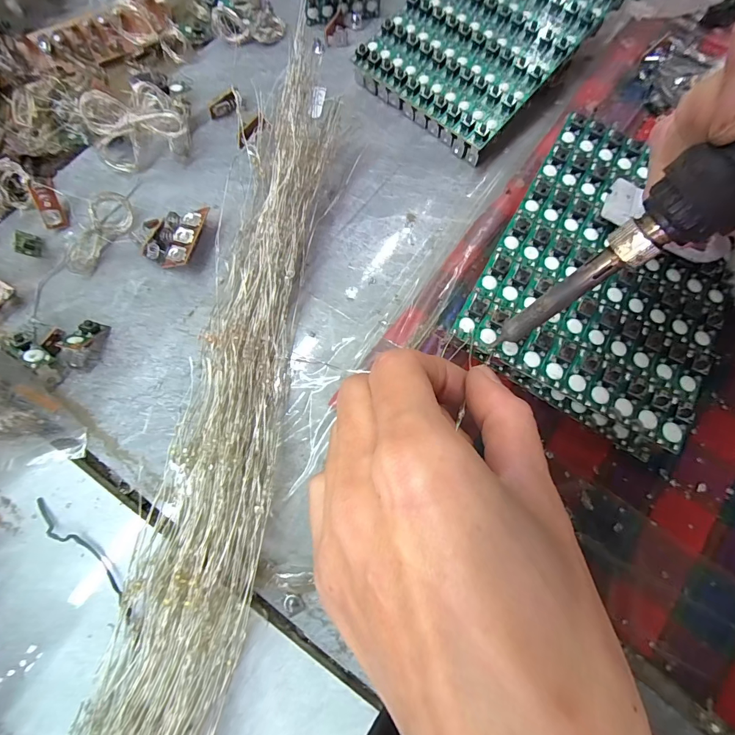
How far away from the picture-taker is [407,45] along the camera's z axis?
21.6 centimetres

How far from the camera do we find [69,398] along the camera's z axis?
17.5 centimetres

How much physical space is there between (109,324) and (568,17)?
0.291 metres

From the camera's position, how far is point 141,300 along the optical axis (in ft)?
0.624

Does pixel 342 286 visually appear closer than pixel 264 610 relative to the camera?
No

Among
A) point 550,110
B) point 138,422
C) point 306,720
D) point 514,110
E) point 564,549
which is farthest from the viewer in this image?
point 550,110

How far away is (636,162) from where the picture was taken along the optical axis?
17.8 cm

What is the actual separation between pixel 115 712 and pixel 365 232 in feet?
0.728

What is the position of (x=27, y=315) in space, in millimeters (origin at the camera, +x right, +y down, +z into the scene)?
(-165, -25, 186)

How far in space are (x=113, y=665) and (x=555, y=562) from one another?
0.162 meters

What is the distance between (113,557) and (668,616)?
0.224 m

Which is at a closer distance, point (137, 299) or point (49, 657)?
point (49, 657)

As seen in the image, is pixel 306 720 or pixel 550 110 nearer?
pixel 306 720

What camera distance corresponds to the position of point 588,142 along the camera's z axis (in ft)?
0.593

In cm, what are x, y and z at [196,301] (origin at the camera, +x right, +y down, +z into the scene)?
(-8.5, -3.3, 19.1)

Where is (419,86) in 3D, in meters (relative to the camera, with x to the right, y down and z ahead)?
(0.028, -0.153, 0.209)

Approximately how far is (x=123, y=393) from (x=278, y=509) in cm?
9.0

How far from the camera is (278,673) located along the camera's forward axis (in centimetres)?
14.7

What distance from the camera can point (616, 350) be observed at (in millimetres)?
154

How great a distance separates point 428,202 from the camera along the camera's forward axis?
0.688 feet

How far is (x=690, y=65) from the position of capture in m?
0.220

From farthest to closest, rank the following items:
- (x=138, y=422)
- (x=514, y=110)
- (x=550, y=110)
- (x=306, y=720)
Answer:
(x=550, y=110) → (x=514, y=110) → (x=138, y=422) → (x=306, y=720)

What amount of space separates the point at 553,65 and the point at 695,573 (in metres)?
0.255
